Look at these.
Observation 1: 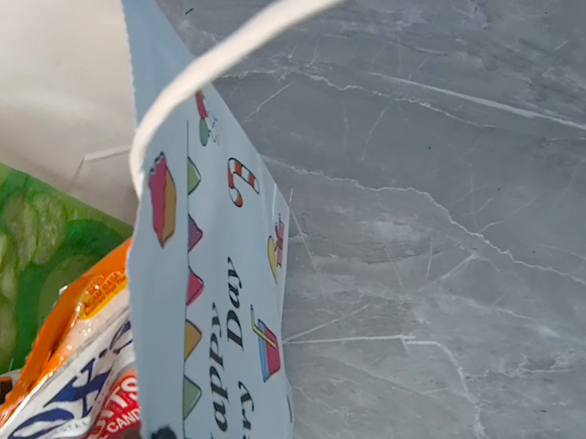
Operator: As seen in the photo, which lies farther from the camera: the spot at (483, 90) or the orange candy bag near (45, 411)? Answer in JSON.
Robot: {"value": "spot at (483, 90)"}
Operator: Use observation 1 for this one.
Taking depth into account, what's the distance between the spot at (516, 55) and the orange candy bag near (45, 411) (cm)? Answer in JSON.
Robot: {"value_cm": 44.0}
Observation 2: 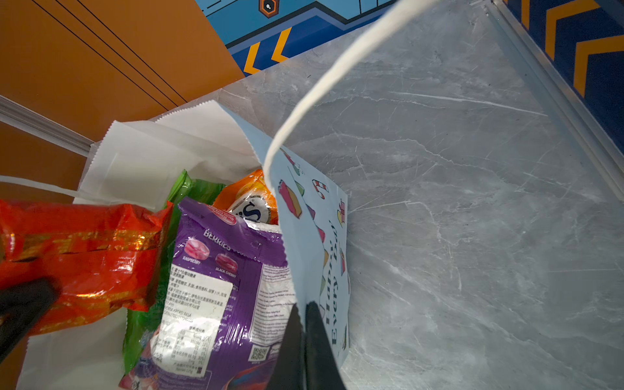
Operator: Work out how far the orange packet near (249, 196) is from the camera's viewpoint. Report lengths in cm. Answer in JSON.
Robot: {"value_cm": 20.8}
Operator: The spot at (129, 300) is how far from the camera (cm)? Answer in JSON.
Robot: {"value_cm": 14.6}
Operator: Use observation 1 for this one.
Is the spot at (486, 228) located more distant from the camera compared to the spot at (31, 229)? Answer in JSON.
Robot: {"value": true}
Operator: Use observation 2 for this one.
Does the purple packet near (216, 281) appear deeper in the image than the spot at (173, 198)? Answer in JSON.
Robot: {"value": false}
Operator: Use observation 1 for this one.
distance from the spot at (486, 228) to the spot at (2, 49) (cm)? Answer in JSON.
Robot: {"value_cm": 35.2}
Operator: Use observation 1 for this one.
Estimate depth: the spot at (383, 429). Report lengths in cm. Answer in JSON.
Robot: {"value_cm": 35.0}
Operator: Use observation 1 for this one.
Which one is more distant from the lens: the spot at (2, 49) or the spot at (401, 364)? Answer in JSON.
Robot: {"value": "spot at (401, 364)"}
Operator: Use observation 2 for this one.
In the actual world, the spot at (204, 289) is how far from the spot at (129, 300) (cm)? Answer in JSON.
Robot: {"value_cm": 4.9}
